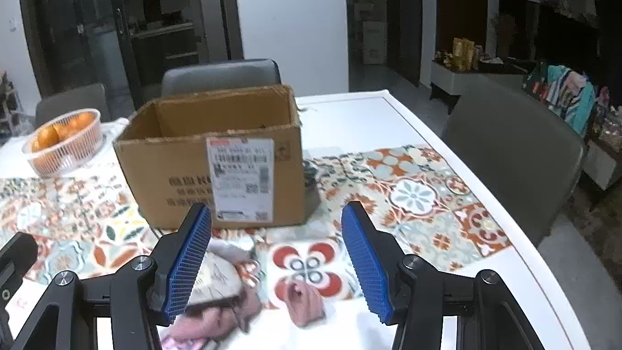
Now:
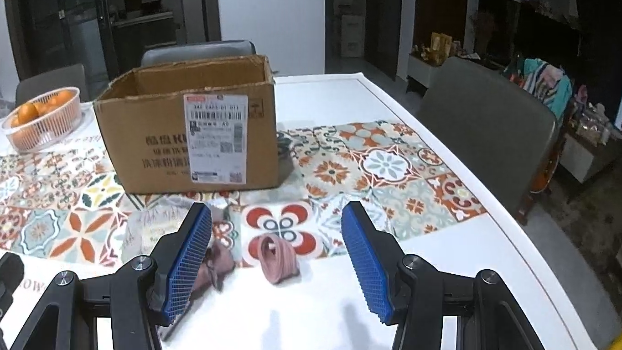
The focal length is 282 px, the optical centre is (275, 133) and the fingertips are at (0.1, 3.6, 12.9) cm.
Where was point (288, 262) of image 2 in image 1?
[314, 304]
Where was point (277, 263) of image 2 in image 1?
[303, 305]
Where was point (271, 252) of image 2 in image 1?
[297, 294]
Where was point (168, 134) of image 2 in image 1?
[191, 176]
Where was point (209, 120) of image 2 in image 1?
[234, 163]
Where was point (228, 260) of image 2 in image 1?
[254, 303]
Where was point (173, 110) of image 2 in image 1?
[196, 152]
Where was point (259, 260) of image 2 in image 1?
[285, 302]
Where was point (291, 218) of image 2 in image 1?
[317, 257]
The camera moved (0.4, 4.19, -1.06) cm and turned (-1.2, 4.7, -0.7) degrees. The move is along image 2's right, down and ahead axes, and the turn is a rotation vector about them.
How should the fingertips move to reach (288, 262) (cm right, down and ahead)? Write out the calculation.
Same point in image 1: (314, 304)
Lens distortion: too large to triangulate
Depth ~ 25.2 cm
Right of the camera ~ 1.3 cm
Down from the camera ~ 12.4 cm
Offset = (right, down, depth) - fingertips = (1.3, 12.4, 25.2) - (0.1, 3.6, 12.9) = (1.2, 8.8, 12.3) cm
Between the fingers? no
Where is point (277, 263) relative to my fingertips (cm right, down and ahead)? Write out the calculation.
Same point in image 1: (303, 305)
Lens distortion: too large to triangulate
Depth ~ 25.3 cm
Right of the camera ~ 0.2 cm
Down from the camera ~ 12.6 cm
Offset = (right, down, depth) - fingertips = (0.2, 12.6, 25.3) - (0.1, 3.6, 12.9) = (0.1, 9.0, 12.4) cm
Between the fingers? no
